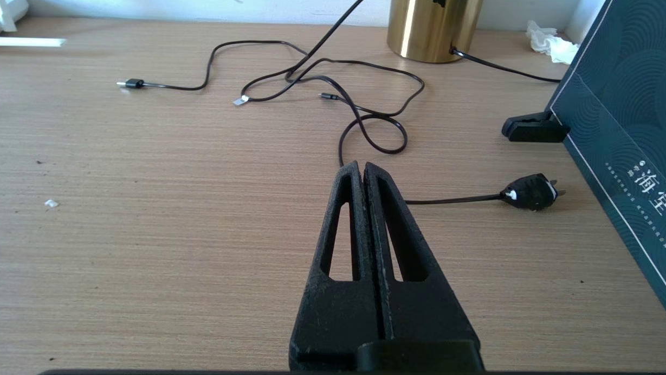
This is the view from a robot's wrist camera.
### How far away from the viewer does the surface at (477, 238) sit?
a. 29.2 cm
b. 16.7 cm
a. 29.2 cm

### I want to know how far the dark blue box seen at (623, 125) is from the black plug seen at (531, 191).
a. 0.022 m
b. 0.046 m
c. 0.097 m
c. 0.097 m

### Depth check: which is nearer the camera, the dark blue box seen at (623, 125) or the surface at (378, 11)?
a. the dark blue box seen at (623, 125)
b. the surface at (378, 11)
a. the dark blue box seen at (623, 125)

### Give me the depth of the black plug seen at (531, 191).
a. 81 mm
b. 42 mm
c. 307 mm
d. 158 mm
c. 307 mm

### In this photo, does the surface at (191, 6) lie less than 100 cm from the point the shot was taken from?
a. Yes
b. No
a. Yes

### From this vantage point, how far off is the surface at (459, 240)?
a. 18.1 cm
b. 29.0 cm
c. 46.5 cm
b. 29.0 cm

